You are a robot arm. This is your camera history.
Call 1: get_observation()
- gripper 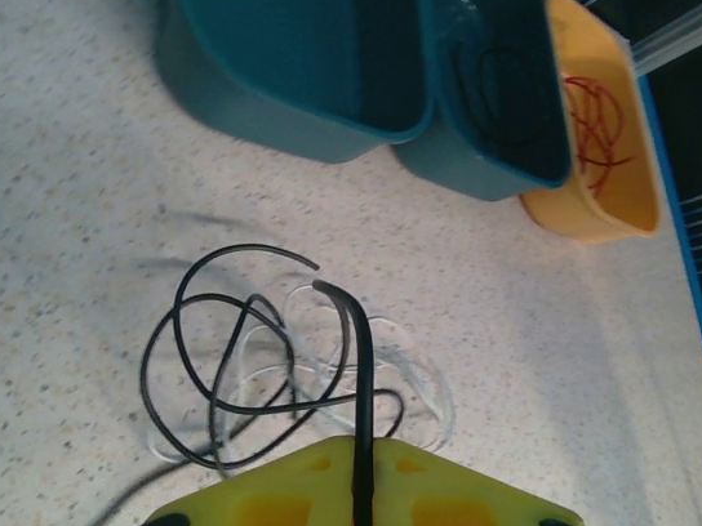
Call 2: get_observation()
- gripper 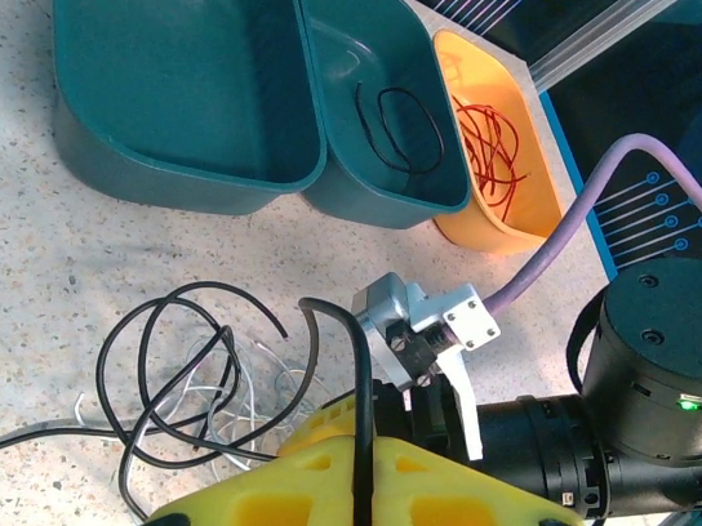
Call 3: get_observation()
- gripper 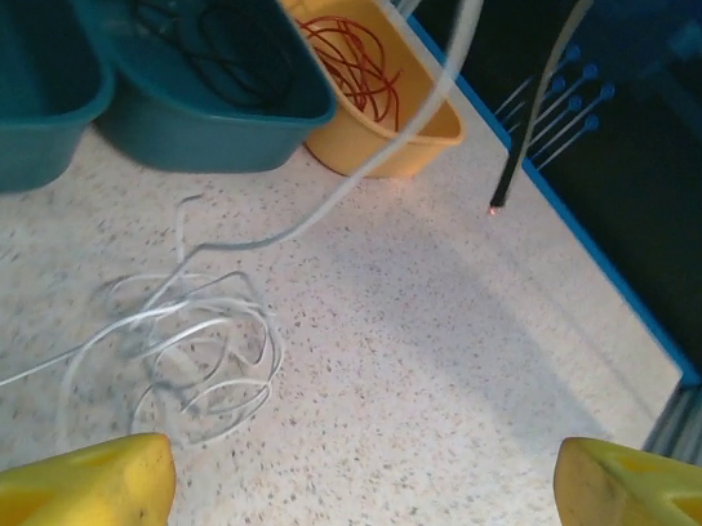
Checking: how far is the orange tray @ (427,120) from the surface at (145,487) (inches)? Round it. 19 inches.
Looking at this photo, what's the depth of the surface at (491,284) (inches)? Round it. 19 inches.
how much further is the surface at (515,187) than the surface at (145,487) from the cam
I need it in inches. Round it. 22 inches.
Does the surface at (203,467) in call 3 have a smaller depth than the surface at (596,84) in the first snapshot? Yes.
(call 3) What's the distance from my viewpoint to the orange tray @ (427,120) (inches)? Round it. 20 inches.
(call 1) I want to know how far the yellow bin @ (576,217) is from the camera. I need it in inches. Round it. 18 inches.
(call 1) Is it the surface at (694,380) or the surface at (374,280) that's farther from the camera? The surface at (694,380).
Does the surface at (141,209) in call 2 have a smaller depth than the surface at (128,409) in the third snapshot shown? No.
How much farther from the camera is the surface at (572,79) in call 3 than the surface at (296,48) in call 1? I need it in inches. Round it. 14 inches.
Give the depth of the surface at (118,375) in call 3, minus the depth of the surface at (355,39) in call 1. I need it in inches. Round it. -6 inches.
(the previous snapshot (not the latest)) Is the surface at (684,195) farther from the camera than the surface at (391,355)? Yes.
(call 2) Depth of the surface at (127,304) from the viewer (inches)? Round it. 11 inches.
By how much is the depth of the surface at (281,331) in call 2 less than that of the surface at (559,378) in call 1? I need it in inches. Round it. 4 inches.
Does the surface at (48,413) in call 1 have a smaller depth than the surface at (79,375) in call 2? Yes.
